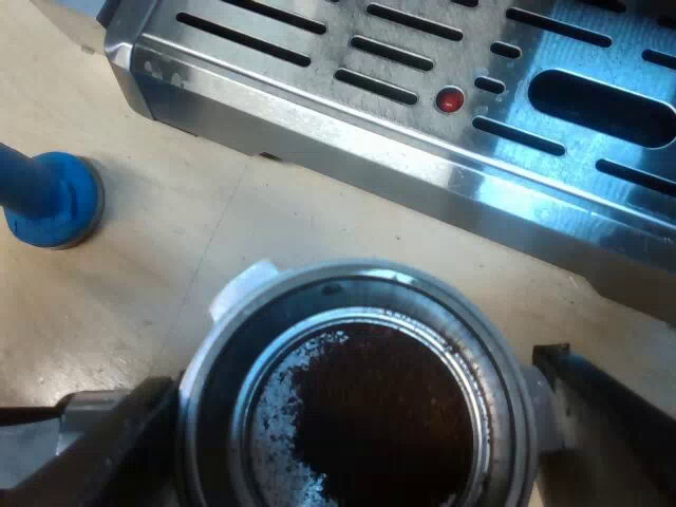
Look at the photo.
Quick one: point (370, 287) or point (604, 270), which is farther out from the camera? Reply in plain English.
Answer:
Looking at point (604, 270) and point (370, 287), the one further back is point (604, 270).
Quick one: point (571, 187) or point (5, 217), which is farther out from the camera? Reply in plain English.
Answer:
Looking at point (5, 217) and point (571, 187), the one further back is point (5, 217).
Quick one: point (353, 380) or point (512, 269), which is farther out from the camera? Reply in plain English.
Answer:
Looking at point (512, 269) and point (353, 380), the one further back is point (512, 269).
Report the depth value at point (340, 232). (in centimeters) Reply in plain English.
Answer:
The camera sees point (340, 232) at a depth of 31.2 cm.
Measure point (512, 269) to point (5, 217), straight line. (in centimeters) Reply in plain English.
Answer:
Measured in 3D, the distance from point (512, 269) to point (5, 217) is 25.4 cm.
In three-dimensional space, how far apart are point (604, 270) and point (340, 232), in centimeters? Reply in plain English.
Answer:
A straight line from point (604, 270) to point (340, 232) would be 12.0 cm long.
